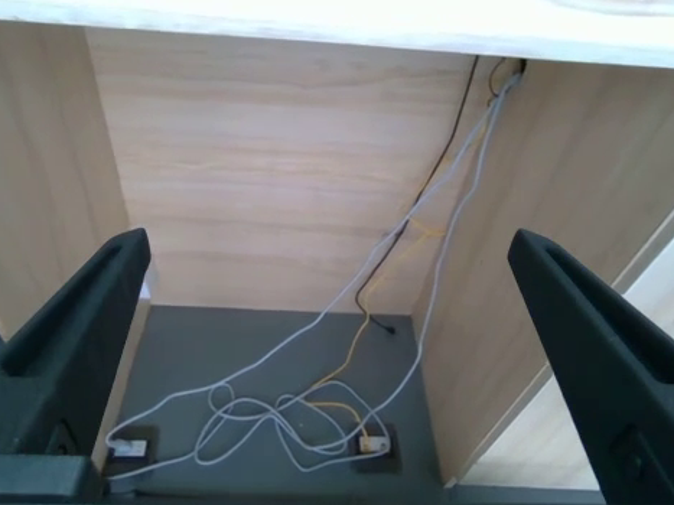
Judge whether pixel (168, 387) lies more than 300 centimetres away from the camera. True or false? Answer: False
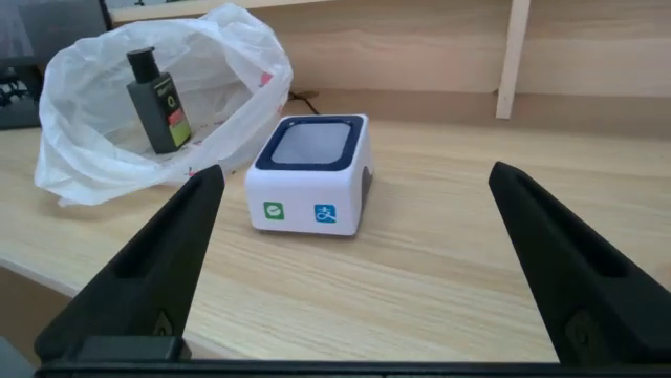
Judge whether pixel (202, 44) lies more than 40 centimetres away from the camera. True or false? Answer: True
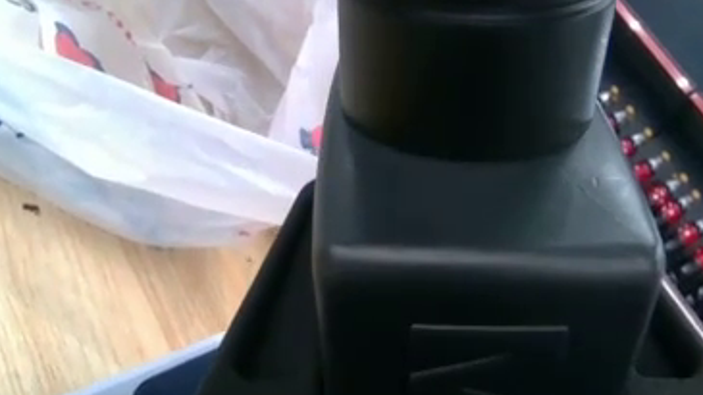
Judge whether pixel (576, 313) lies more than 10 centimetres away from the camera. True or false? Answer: False
